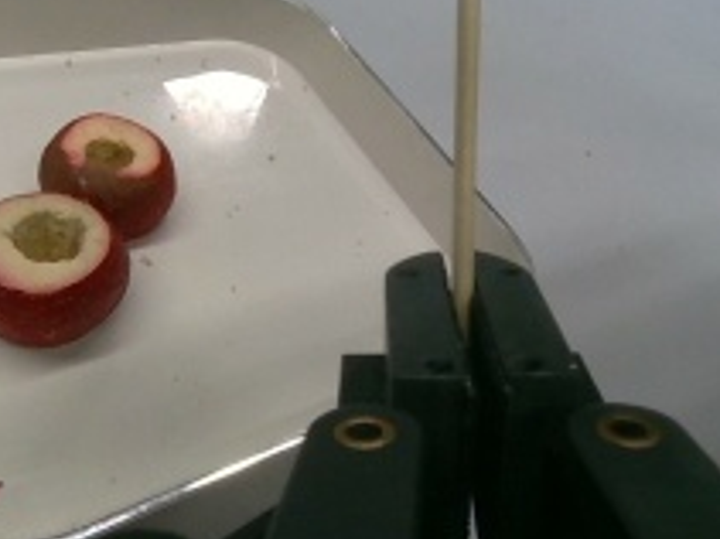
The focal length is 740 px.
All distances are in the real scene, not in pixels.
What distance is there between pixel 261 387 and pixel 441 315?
0.084 meters

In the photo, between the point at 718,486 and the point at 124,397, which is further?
the point at 124,397

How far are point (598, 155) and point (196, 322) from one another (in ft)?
0.550

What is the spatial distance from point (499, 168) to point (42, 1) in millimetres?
145

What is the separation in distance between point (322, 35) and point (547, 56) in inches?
4.60

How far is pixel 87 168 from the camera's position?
16.3cm

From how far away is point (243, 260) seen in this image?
0.182 metres

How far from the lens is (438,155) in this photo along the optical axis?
206 millimetres

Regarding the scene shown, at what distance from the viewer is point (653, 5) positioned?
1.245ft

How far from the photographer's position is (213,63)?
0.761 ft

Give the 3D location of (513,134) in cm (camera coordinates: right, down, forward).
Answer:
(5.4, -4.7, 26.0)

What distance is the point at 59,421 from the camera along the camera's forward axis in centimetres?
14.3

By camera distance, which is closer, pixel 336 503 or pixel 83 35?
pixel 336 503

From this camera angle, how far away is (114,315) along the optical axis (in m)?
0.162

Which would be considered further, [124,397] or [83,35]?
[83,35]

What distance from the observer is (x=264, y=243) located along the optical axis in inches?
7.40

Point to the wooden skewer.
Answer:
[469,69]

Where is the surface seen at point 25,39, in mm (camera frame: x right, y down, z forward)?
(-93, -64, 207)
